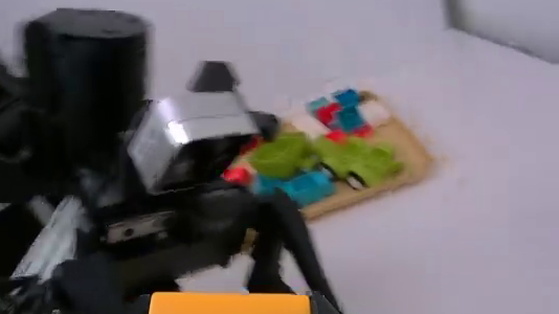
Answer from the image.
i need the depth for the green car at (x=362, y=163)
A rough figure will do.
about 46 cm

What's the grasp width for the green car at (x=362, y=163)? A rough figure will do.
about 9 cm

